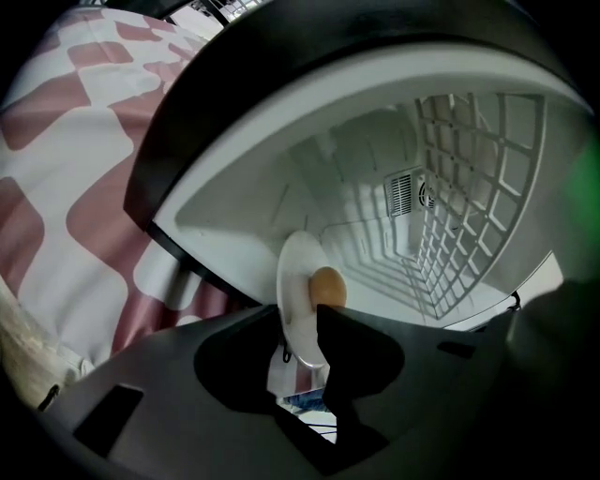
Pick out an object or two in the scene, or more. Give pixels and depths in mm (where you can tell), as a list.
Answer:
- egg [327,288]: 129 mm
- plate [297,282]
- open fridge [375,179]: 226 mm

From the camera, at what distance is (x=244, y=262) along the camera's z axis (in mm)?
97

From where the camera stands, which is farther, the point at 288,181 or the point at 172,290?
the point at 288,181

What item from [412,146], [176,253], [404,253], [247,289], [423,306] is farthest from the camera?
[404,253]

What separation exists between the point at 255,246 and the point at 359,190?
221mm

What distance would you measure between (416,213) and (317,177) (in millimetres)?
227

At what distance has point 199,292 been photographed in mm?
101

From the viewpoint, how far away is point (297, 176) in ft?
0.78

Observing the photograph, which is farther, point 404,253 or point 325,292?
point 404,253

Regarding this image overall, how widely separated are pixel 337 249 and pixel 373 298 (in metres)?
0.15

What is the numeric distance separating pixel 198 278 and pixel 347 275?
0.36m

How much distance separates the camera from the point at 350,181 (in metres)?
0.23

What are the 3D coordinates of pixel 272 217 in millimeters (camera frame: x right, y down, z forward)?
(-27, -21, 136)

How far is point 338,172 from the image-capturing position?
225mm

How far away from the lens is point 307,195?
10.13 inches

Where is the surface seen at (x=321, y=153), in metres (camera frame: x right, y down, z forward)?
(0.034, -0.138, 0.207)

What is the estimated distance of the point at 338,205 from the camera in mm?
272

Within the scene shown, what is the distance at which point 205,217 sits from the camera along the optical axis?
0.07 m
